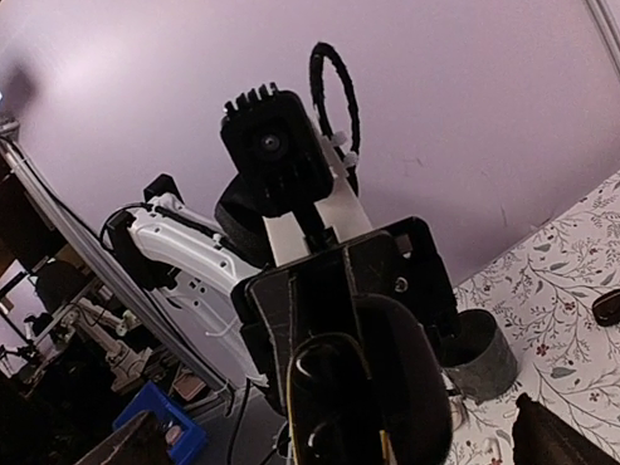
So how much further back is the point at (145, 210) than the point at (263, 295), then?

~26 centimeters

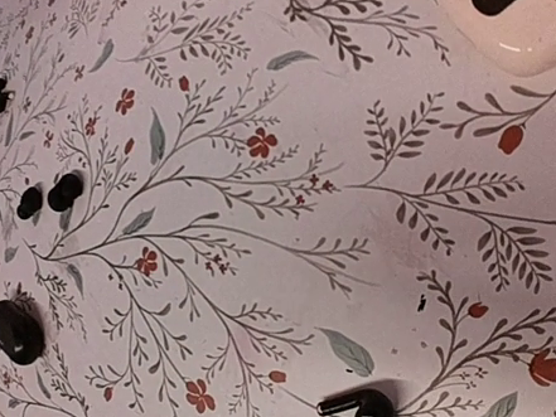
So how much further back is the point at (107, 28) than the point at (209, 42), then?

~5 centimeters

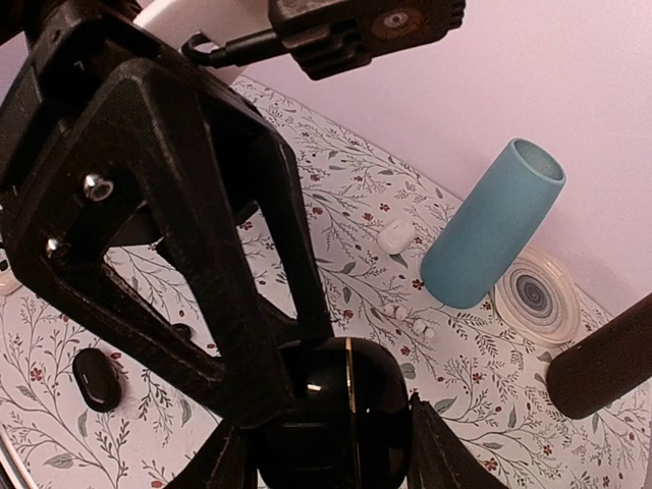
So how much further back is the point at (574, 295) than the point at (574, 117), then?

~8 centimeters

